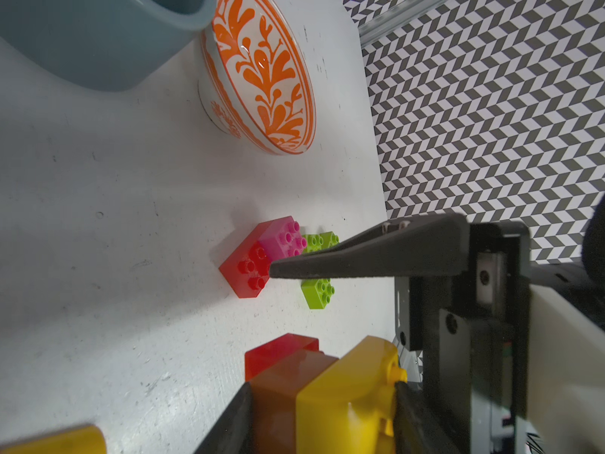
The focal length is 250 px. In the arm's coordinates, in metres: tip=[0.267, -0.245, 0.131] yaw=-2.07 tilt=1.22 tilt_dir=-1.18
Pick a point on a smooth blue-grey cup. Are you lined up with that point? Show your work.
Smooth blue-grey cup: at (102, 43)
Going straight down, the gripper lands at: (149, 371)
Gap right in the picture ≈ -0.073 m
Gap up in the picture ≈ 0.127 m
Picture right, in the arm's axes = (cos(yaw), sin(yaw)) = (cos(-2.07), sin(-2.07)) = (-0.479, -0.878)
Picture up, in the arm's axes = (-sin(yaw), cos(yaw)) = (0.878, -0.479)
Move = gap right * picture right + gap up * picture up = -0.073 * (-0.479, -0.878) + 0.127 * (0.878, -0.479) = (0.146, 0.003) m
New position = tip + move = (0.267, -0.245) + (0.146, 0.003) = (0.413, -0.242) m
Distance to move = sqrt(0.146^2 + 0.003^2) = 0.146 m
Lined up (within 0.02 m)? 0.146 >= 0.02, so no
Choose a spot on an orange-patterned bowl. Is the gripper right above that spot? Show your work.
Orange-patterned bowl: at (256, 90)
Going straight down, the gripper lands at: (149, 371)
Gap right in the picture ≈ 0.033 m
Gap up in the picture ≈ 0.221 m
Picture right, in the arm's axes = (cos(yaw), sin(yaw)) = (cos(-2.07), sin(-2.07)) = (-0.479, -0.878)
Picture up, in the arm's axes = (-sin(yaw), cos(yaw)) = (0.878, -0.479)
Move = gap right * picture right + gap up * picture up = 0.033 * (-0.479, -0.878) + 0.221 * (0.878, -0.479) = (0.178, -0.135) m
New position = tip + move = (0.267, -0.245) + (0.178, -0.135) = (0.445, -0.380) m
Distance to move = sqrt(0.178^2 + (-0.135)^2) = 0.223 m
Lined up (within 0.02 m)? 0.223 >= 0.02, so no
